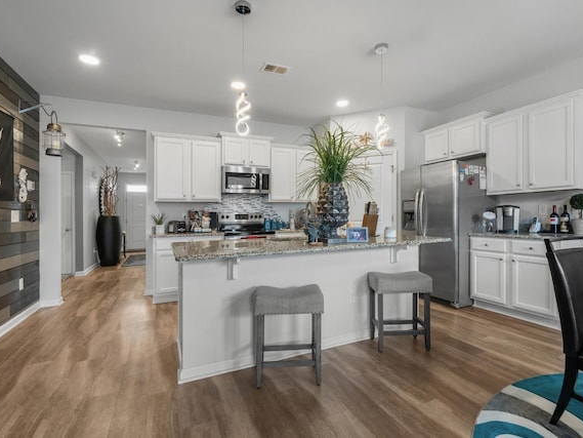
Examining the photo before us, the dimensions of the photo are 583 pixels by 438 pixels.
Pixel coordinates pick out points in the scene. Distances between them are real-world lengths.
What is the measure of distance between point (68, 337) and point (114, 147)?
490 cm

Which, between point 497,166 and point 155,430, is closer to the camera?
point 155,430

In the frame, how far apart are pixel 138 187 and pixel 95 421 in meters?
9.26

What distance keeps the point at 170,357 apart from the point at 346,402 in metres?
1.47

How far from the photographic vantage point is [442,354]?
2.53 m

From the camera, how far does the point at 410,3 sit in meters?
2.40

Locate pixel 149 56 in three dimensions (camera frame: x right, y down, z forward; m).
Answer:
(-1.41, -1.61, 3.20)

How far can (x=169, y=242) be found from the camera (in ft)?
13.8

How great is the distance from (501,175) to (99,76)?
4796mm

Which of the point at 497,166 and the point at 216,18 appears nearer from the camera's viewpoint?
the point at 216,18

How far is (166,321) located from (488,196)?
13.6 ft

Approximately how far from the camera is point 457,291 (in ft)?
12.5

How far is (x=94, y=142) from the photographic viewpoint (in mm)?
6384

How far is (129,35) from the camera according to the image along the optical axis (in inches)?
111

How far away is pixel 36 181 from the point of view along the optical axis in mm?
4012

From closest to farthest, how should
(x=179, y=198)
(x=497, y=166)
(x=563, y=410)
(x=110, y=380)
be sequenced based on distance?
(x=563, y=410), (x=110, y=380), (x=497, y=166), (x=179, y=198)

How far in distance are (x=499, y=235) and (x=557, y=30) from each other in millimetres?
1991

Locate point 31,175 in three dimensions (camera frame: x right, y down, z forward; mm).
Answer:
(-3092, -513, 3865)

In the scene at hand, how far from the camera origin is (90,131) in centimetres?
551

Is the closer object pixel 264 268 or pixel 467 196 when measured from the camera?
pixel 264 268

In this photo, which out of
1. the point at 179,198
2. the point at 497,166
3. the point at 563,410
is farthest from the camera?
the point at 179,198

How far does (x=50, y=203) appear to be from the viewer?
4.18 metres

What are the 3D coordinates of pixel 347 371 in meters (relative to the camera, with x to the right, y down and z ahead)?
(0.41, 1.10, 2.28)
